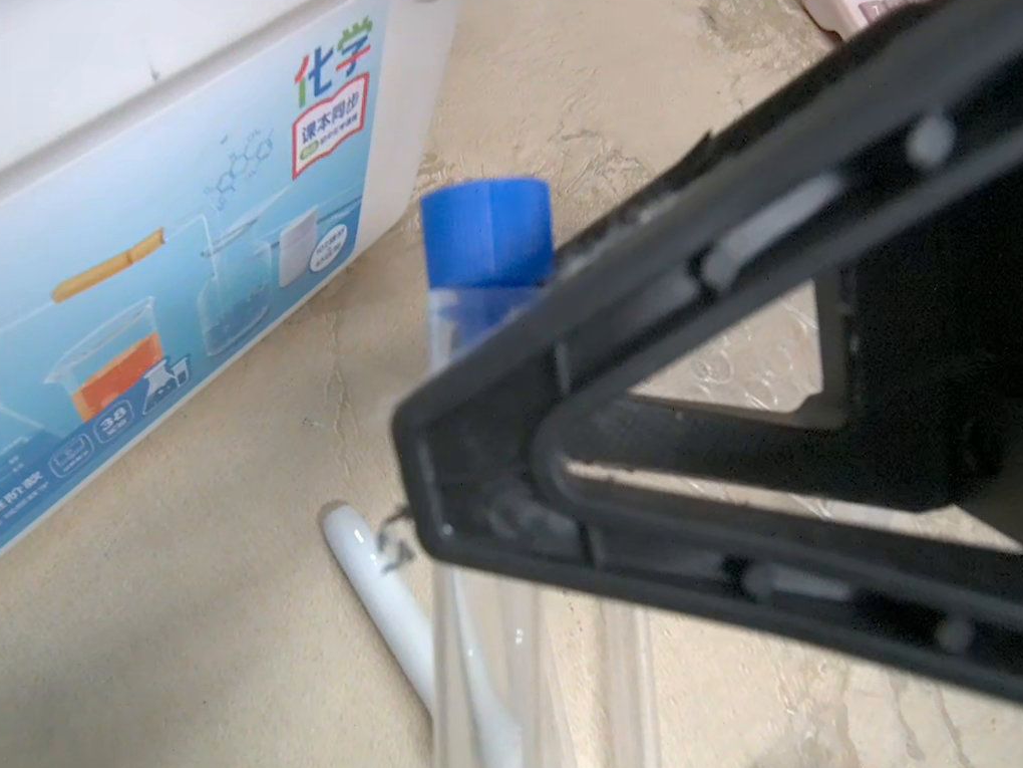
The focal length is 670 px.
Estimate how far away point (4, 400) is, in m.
0.147
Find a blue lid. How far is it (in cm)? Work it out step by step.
Location: (486, 221)
Opposite edges: (423, 239), (551, 230)
Size in the image = sqrt((551 - 423)^2 + (239 - 230)^2) = 128 px
Actual size: about 1.4 cm
Depth = focal length * actual size / size in the image = 670 * 1.4 / 128 = 7.3 cm
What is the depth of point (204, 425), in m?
0.228
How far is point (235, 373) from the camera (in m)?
0.239
